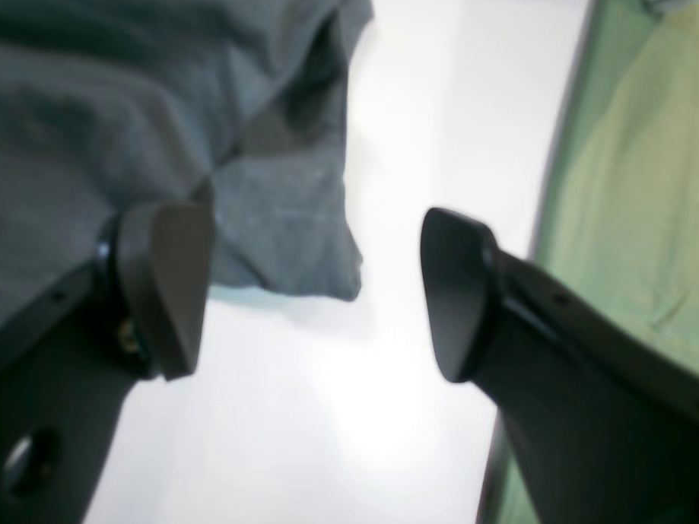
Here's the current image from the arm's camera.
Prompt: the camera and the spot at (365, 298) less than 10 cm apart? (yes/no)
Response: No

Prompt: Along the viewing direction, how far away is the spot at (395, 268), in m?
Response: 0.243 m

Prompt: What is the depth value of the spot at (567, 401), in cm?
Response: 6.6 cm

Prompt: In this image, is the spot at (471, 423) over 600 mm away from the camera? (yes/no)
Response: No

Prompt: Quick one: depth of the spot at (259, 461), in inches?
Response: 8.0 in

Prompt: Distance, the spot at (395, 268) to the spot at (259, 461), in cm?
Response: 12.6 cm

